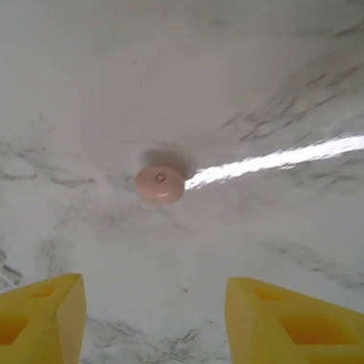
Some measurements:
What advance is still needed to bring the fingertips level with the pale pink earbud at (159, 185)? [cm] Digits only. 7
